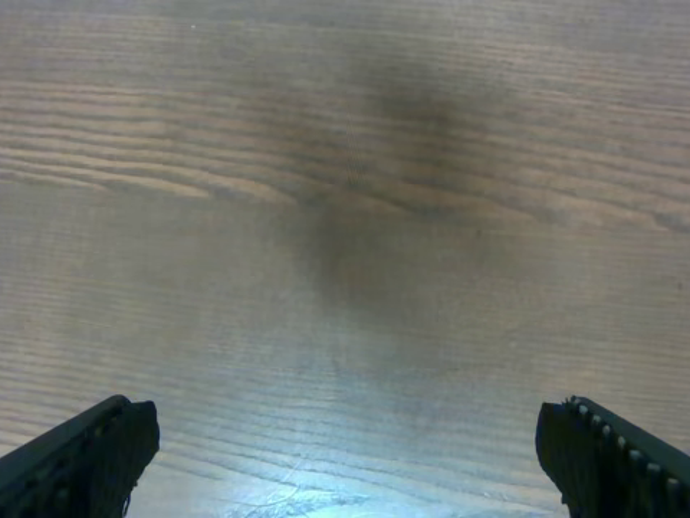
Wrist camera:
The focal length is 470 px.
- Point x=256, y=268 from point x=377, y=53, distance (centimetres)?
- 18.1 centimetres
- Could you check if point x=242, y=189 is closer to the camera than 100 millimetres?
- no
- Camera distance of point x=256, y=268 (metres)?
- It's roughly 0.315 metres from the lens.
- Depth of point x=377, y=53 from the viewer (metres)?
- 0.345 metres.
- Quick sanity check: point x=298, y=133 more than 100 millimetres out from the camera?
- yes
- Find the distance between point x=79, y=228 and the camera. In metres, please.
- Somewhere near 0.327 metres.
